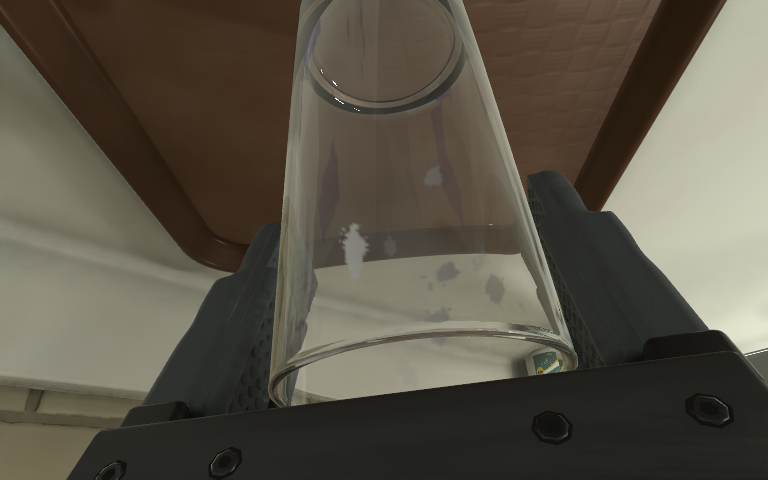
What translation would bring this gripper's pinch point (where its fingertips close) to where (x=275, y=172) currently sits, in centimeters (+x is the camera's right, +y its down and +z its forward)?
(-7.9, -4.2, 14.8)

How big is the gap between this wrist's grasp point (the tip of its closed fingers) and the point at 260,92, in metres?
0.142

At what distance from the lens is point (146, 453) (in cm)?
6.8

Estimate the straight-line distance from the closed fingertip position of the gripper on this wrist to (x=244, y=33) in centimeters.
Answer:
13.6

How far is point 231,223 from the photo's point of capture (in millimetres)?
345

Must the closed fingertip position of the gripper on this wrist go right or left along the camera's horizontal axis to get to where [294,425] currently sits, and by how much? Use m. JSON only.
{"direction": "left", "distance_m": 0.022}

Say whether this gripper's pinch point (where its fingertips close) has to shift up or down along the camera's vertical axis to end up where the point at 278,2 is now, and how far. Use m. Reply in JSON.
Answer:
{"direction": "up", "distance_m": 0.103}

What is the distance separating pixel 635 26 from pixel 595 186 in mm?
117

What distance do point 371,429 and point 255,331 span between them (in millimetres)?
54

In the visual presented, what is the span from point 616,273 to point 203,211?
0.971ft

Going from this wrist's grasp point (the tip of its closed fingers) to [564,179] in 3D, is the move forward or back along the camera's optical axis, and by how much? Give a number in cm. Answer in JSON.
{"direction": "back", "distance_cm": 2.1}

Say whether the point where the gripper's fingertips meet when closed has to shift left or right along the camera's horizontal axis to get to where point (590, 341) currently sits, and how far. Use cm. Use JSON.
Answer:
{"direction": "right", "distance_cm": 3.5}

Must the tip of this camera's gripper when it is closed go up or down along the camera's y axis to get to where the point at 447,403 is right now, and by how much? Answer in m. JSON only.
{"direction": "down", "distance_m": 0.024}

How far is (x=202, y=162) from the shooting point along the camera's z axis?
28.9 cm

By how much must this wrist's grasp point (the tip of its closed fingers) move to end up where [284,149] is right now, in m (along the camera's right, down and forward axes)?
(-0.069, -0.053, 0.131)

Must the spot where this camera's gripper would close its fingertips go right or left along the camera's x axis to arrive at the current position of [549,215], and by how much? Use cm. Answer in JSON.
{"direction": "right", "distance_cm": 3.3}

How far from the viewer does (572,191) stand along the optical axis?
0.125 m

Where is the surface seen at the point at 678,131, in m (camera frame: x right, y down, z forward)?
(0.189, -0.070, 0.300)

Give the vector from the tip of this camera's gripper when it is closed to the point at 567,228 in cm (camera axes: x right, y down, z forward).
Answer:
(3.5, -0.1, -4.2)

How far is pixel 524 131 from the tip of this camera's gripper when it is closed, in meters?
0.166
